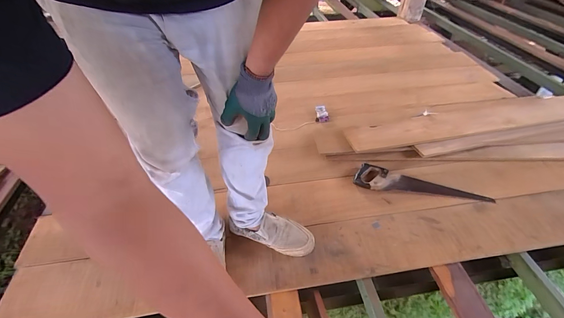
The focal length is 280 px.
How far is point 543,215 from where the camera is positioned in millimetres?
890

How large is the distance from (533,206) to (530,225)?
0.10 m

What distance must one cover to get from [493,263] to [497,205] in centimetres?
18.7

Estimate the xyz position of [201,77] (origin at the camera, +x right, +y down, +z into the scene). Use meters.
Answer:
(-0.174, -0.174, 0.595)

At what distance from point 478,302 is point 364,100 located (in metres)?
0.98

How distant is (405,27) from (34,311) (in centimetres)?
248.6

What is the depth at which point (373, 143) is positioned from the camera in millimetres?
1107

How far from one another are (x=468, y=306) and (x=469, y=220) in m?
0.28

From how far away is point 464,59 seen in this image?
1739mm

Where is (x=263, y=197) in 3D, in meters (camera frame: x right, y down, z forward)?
(-0.054, 0.112, 0.807)

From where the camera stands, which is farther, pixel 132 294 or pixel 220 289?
pixel 132 294

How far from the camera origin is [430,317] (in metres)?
2.02

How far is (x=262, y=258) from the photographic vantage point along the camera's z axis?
81.5 cm

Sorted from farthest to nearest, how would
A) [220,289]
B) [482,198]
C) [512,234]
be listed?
[482,198], [512,234], [220,289]

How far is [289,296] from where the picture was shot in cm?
76.2

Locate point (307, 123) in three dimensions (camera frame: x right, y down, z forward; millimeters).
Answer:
(117, -159, 1246)

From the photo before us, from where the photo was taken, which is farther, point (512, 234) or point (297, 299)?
point (512, 234)

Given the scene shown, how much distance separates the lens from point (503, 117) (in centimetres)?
124.5

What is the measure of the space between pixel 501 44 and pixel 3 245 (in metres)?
3.45

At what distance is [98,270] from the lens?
784 mm

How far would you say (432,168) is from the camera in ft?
3.52

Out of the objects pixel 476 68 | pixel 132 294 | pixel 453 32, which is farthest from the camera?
pixel 453 32

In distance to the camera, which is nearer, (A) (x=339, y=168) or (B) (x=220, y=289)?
(B) (x=220, y=289)
